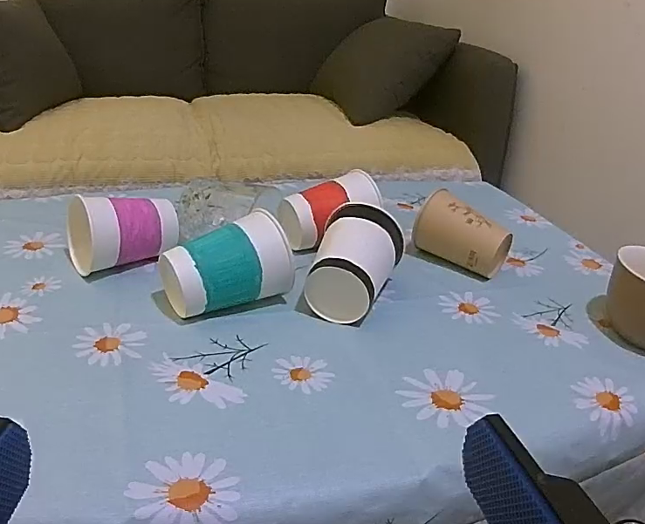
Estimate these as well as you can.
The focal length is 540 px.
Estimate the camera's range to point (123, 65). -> ~127.8 centimeters
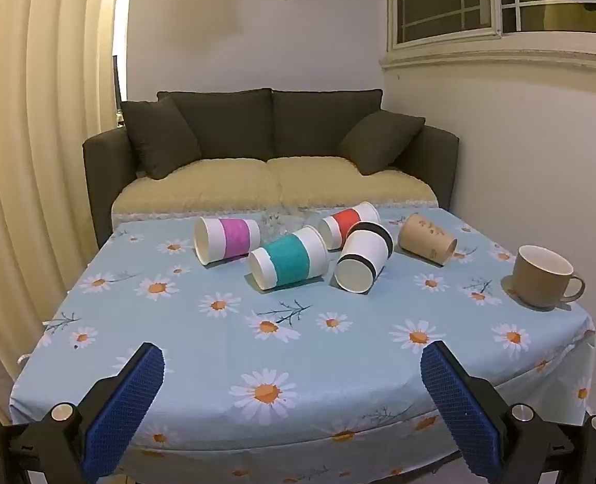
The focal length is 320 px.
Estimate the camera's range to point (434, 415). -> ~29.7 centimeters
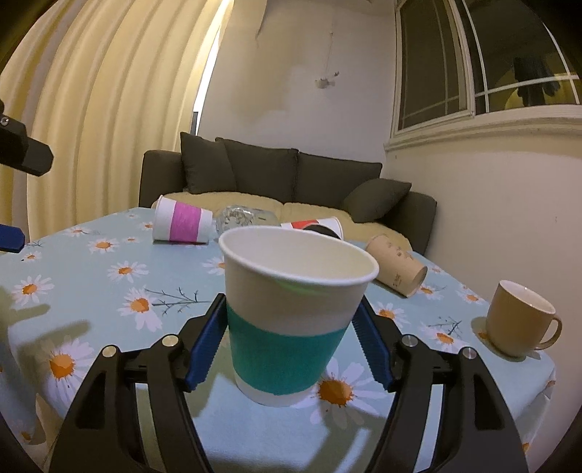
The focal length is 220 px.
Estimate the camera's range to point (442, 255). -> ~76.5 centimeters
